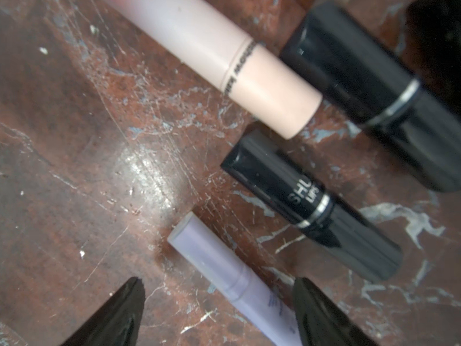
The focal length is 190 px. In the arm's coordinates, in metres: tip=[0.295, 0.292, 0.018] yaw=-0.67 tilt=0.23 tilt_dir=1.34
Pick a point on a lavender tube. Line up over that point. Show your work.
Lavender tube: pixel (207, 254)
Going straight down, the gripper lands at: (218, 285)
Offset right in the picture ≈ -0.006 m
Offset up in the picture ≈ 0.017 m
Picture right, in the arm's axes = (cos(yaw), sin(yaw)) = (cos(-0.67), sin(-0.67)) = (0.784, -0.621)
Picture up, in the arm's axes = (-sin(yaw), cos(yaw)) = (0.621, 0.784)
Move = offset right * picture right + offset up * picture up = -0.006 * (0.784, -0.621) + 0.017 * (0.621, 0.784) = (0.006, 0.017) m
Goal = tip + move = (0.295, 0.292) + (0.006, 0.017) = (0.301, 0.309) m
Length of the move = sqrt(0.006^2 + 0.017^2) = 0.018 m
Already lined up (within 0.02 m)? 0.018 < 0.02, so yes
